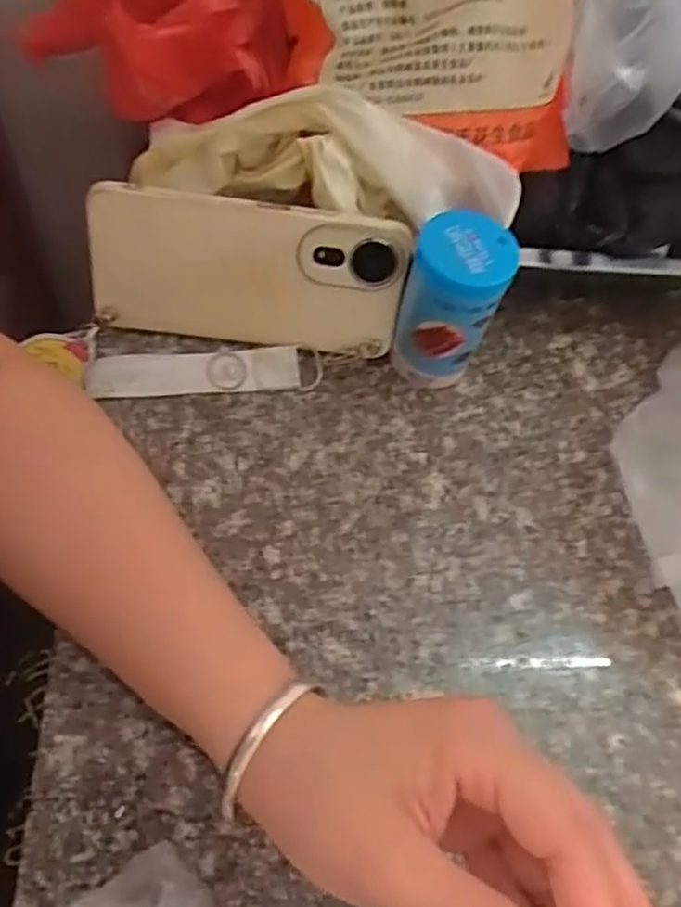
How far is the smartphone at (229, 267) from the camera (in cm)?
37.0
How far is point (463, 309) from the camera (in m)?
0.348
